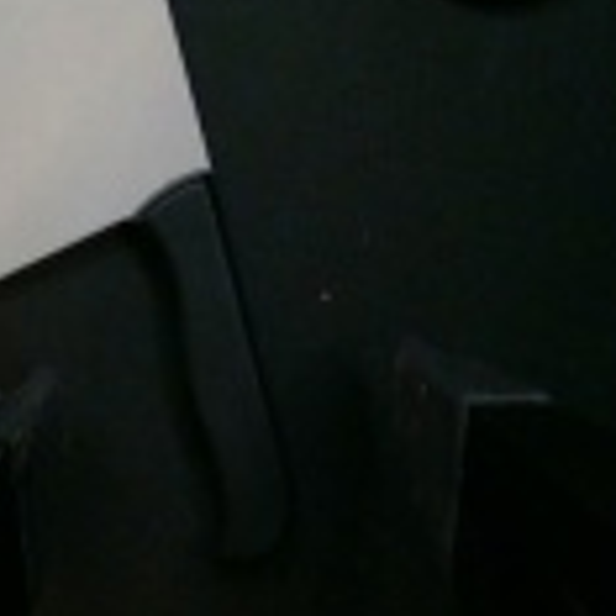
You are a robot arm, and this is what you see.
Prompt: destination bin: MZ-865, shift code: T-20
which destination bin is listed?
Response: the destination bin is MZ-865.

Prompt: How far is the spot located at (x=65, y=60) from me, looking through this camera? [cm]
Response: About 15.0 cm.

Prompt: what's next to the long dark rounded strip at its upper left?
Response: a pale grey-white area

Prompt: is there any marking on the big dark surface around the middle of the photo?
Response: yes, there's a tiny pale speck on it.

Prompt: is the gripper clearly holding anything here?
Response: it's too dark and blurry to tell, but nothing is clearly being held.

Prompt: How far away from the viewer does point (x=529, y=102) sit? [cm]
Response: About 16.3 cm.

